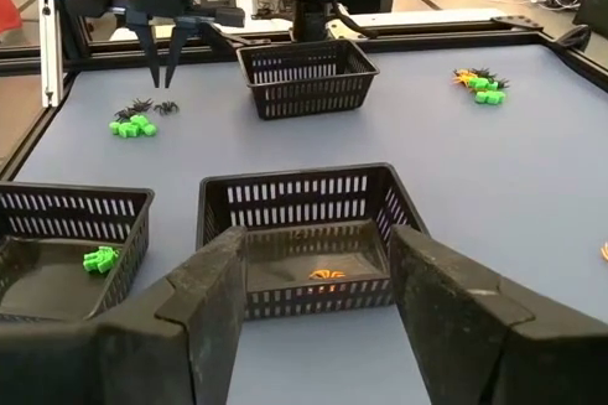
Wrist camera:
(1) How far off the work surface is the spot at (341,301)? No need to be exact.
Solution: Around 0.02 metres
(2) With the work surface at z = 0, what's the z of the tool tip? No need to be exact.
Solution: Around 0.17 metres
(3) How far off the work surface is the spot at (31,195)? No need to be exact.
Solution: Around 0.05 metres
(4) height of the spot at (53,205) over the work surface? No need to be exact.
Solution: Around 0.04 metres
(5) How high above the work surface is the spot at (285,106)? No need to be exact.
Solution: Around 0.02 metres
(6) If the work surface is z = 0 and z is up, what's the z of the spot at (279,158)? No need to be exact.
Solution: Around 0.00 metres
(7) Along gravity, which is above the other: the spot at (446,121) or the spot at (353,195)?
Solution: The spot at (353,195)
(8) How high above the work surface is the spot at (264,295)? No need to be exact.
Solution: Around 0.04 metres
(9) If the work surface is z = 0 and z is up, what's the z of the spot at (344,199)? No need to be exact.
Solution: Around 0.03 metres
